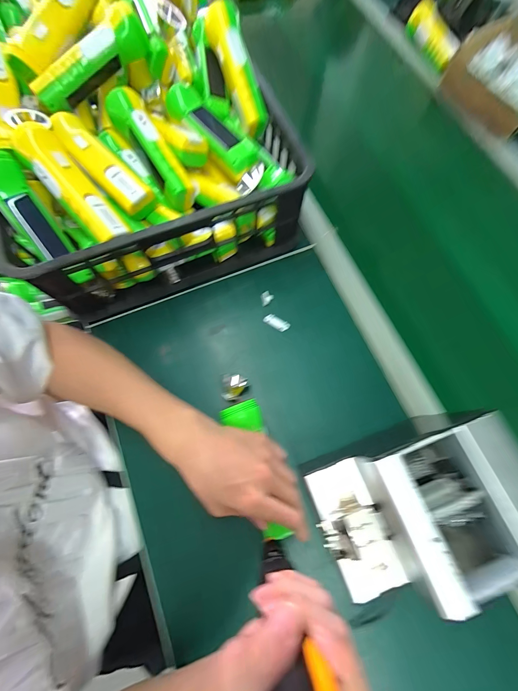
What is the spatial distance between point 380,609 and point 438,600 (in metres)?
0.15

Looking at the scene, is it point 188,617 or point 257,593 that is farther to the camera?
point 188,617

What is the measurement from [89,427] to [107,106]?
0.47 metres

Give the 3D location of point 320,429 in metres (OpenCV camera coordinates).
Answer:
(0.087, 0.118, 0.397)

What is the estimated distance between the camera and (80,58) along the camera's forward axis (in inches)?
14.33

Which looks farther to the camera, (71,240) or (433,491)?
(71,240)

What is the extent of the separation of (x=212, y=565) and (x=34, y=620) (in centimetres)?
18.3

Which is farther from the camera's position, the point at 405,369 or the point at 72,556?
the point at 405,369

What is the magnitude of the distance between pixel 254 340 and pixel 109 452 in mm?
287

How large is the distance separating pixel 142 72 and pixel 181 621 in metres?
0.76

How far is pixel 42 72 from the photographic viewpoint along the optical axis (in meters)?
0.37

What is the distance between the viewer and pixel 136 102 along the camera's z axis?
1.316 ft

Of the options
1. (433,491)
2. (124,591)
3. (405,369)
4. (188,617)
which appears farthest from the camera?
(405,369)

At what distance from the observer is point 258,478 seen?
0.28m

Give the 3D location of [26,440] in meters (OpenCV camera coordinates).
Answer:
(-0.244, 0.100, 0.296)

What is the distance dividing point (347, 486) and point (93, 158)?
1.625 feet

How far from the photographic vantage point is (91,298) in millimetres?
426

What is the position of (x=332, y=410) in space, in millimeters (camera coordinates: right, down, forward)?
(104, 93, 402)

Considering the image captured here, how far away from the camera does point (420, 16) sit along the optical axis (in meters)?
0.68

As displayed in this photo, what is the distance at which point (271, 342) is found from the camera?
43.4 centimetres

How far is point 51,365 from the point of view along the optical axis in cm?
33.9

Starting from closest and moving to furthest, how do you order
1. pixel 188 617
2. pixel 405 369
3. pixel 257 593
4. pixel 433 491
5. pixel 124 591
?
pixel 257 593
pixel 433 491
pixel 188 617
pixel 124 591
pixel 405 369

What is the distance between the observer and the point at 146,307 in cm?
45.4
